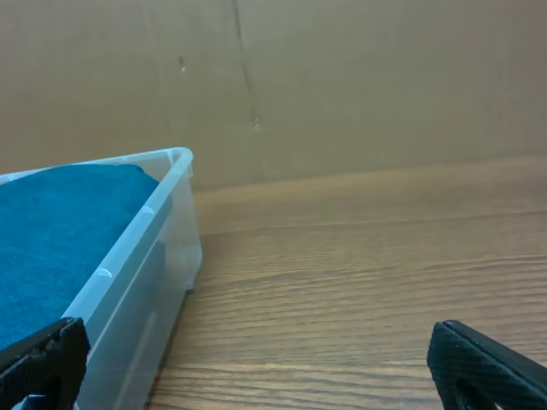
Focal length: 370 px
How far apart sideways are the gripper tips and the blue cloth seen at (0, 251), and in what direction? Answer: 0.201 m to the left, more or less.
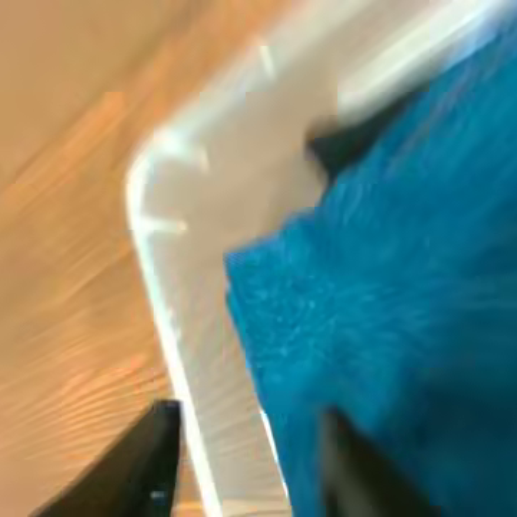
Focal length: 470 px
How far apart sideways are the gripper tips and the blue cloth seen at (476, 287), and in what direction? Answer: 0.057 m to the right, more or less.
